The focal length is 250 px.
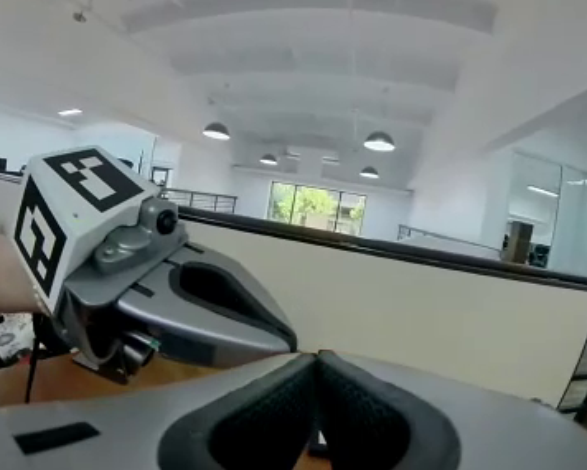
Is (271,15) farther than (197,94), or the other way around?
(197,94)

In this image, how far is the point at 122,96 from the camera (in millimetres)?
3847

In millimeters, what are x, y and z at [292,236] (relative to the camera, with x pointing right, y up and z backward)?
(-3, -5, -701)

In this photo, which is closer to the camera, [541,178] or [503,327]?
[503,327]

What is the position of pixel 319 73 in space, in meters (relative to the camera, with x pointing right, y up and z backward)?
(0.400, 2.825, -3.871)

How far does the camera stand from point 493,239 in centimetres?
264.0

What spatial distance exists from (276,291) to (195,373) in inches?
12.32

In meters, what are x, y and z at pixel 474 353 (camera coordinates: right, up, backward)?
(0.522, -0.357, -0.585)

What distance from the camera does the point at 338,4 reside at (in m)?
2.407

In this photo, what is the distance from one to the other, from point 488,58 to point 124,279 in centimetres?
388.9

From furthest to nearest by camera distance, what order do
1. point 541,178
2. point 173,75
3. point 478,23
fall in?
point 173,75 → point 541,178 → point 478,23

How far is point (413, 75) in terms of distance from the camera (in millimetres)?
3290

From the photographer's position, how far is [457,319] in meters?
0.592

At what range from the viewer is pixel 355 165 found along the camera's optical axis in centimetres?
503.7

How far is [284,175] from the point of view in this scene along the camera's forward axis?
210.25 inches

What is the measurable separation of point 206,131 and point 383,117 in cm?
353.4

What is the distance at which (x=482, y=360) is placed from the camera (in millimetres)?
579

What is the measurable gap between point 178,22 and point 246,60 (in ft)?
4.317

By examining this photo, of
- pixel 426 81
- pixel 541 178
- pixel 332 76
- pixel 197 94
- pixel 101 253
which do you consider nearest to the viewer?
pixel 101 253

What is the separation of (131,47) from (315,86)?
3426mm

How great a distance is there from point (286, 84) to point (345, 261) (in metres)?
4.787

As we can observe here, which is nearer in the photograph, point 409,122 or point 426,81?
point 426,81

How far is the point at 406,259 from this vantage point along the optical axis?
24.58 inches
